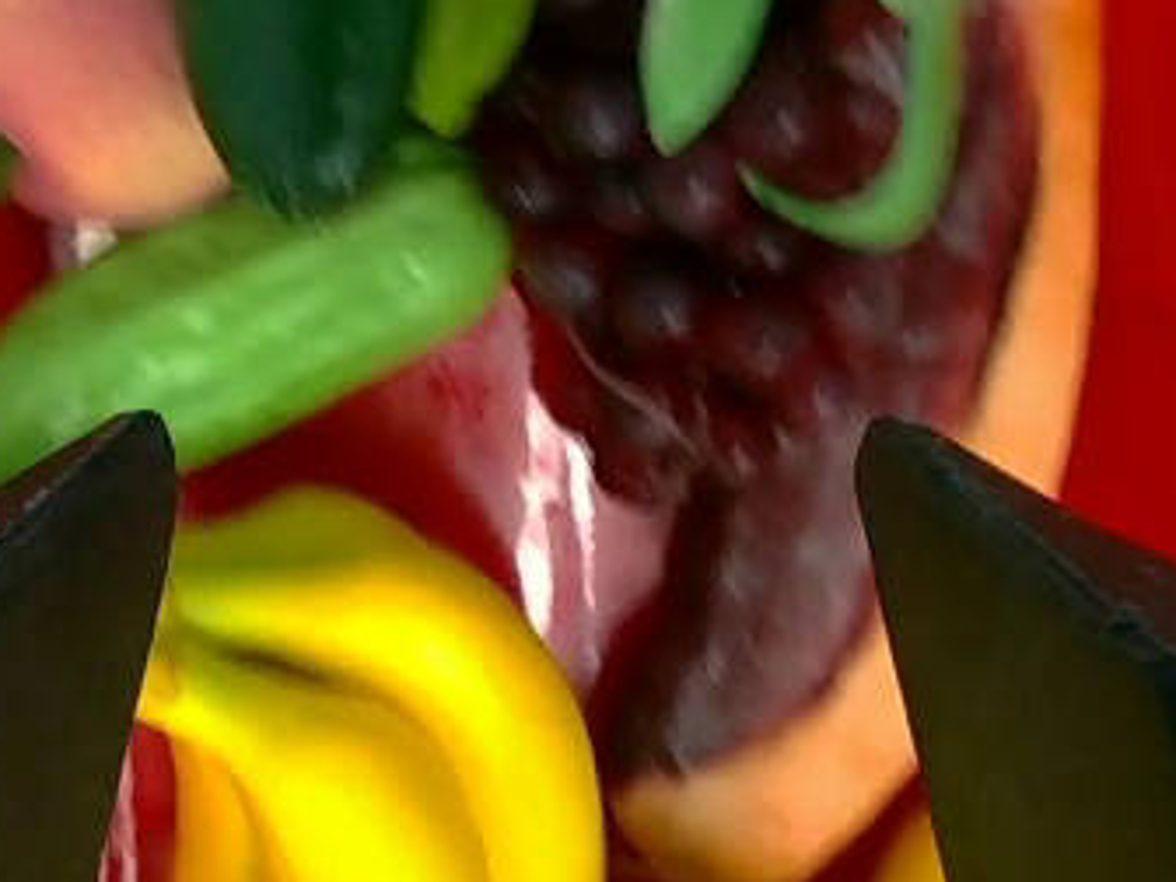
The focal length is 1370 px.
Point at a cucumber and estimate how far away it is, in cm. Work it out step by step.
Position in the image: (239, 320)
Opposite edges: (145, 234), (250, 444)
Size in the image = √((250 − 145)² + (444 − 234)²) = 235 px
Actual size ≈ 4.5 cm
Depth = focal length × actual size / size in the image = 1370 × 4.5 / 235 = 26.2 cm
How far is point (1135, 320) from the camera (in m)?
0.311
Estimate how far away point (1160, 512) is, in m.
0.310
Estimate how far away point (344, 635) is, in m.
0.251
